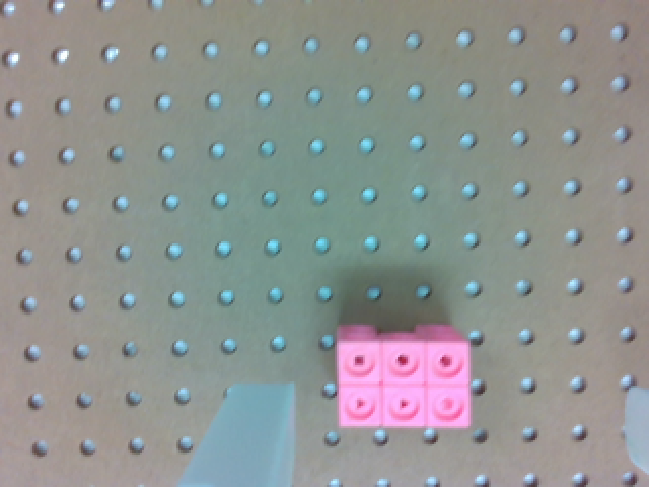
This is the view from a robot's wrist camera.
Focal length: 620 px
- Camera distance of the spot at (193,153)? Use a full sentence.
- From the viewpoint of this photo, the spot at (193,153) is 0.315 metres away.
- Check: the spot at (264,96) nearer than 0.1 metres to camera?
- nope
